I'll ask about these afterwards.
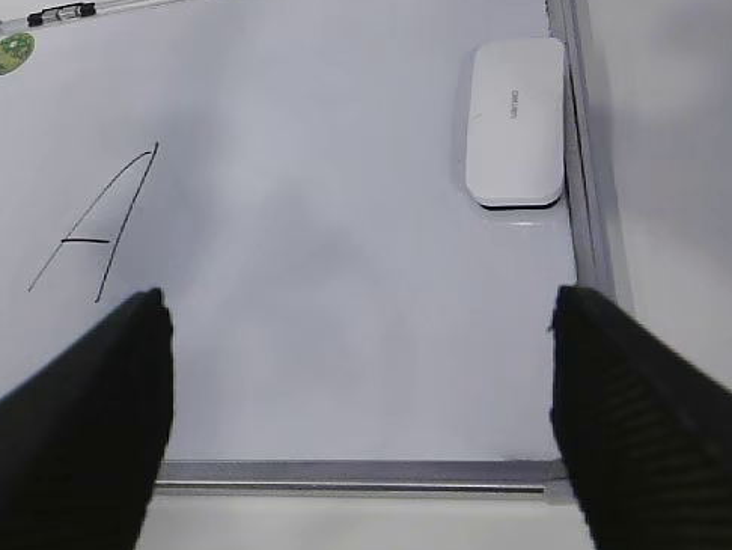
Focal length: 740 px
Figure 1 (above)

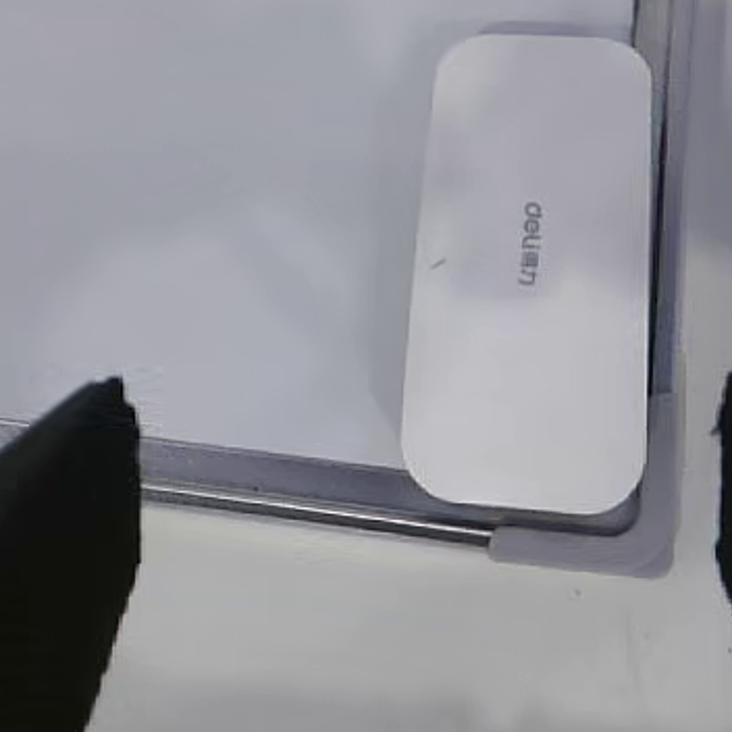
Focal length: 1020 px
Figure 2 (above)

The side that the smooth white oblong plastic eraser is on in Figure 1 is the right.
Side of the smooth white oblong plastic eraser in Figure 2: right.
